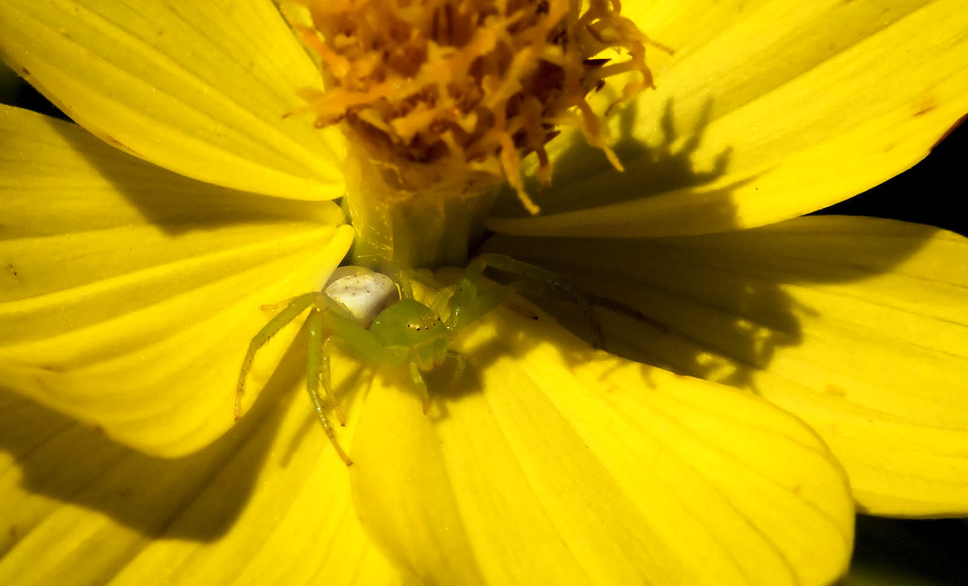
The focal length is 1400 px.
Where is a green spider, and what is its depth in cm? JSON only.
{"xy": [401, 324], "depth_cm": 4.5}
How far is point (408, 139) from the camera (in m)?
0.041
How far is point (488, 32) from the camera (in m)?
0.040
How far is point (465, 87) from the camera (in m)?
0.041
